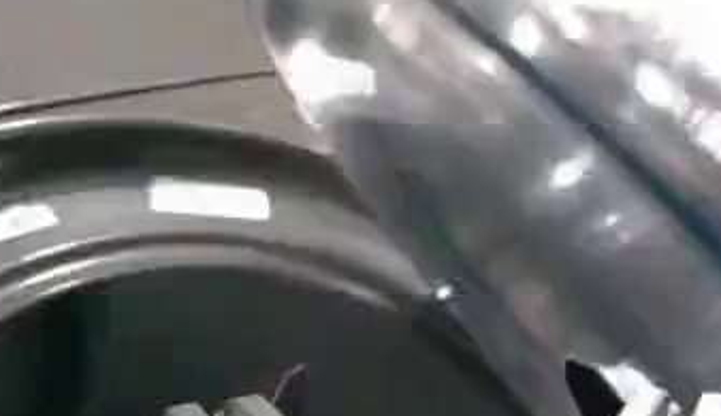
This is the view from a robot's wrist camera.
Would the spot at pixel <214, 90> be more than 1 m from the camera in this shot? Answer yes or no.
No.
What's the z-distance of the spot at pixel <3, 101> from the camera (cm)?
42.7 cm.
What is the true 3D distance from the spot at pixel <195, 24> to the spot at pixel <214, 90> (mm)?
82 mm.
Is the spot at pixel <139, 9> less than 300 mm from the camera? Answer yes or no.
No.
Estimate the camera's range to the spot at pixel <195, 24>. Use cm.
56.1 cm.
